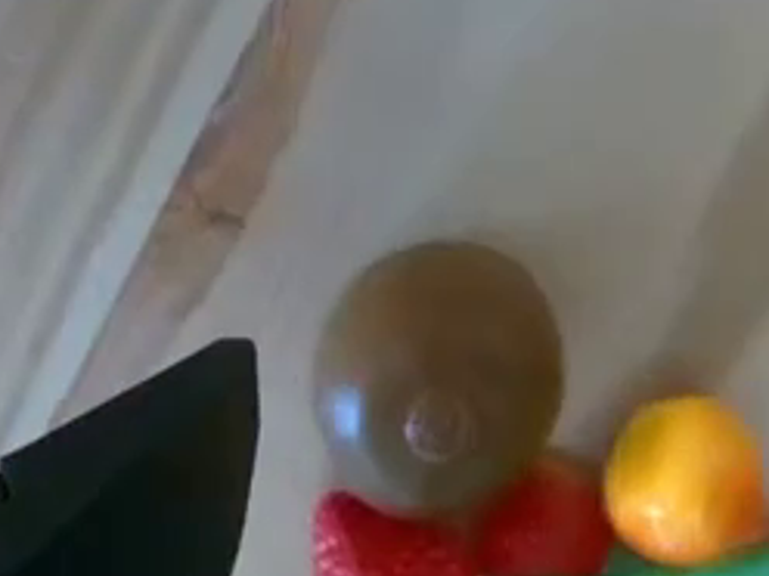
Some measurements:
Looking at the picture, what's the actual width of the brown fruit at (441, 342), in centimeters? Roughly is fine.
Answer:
I'd estimate 5 cm.
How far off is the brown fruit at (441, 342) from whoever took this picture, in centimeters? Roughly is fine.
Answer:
18 cm.
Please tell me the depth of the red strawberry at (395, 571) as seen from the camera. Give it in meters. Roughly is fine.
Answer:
The red strawberry at (395, 571) sits about 0.18 m away.
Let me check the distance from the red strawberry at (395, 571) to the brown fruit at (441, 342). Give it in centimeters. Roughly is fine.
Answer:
Roughly 4 cm in a straight line.
